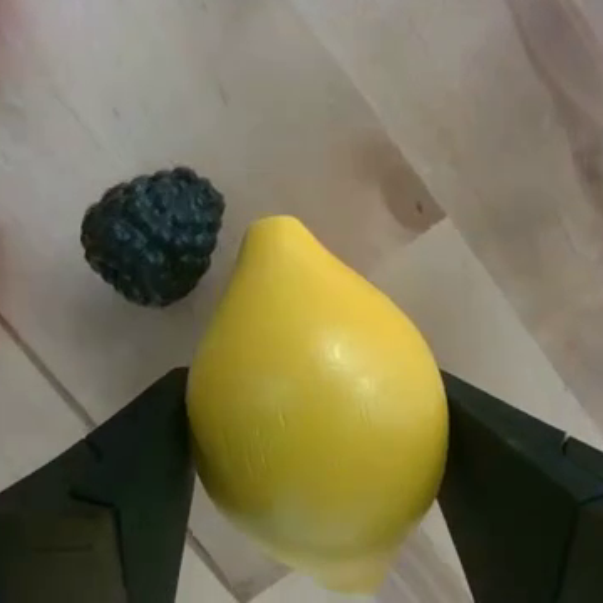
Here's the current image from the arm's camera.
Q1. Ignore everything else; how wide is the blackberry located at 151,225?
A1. About 27 mm

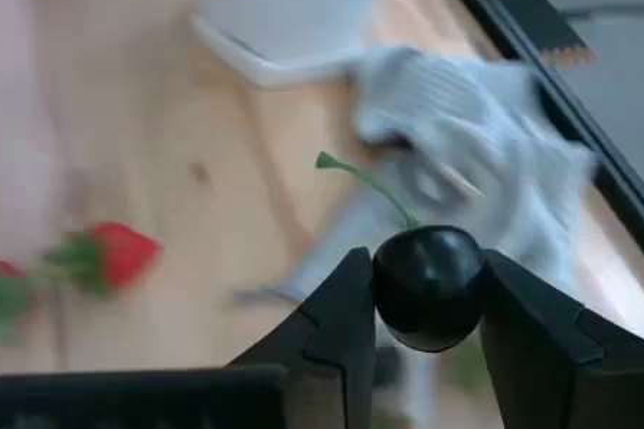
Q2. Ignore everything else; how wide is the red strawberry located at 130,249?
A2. About 24 mm

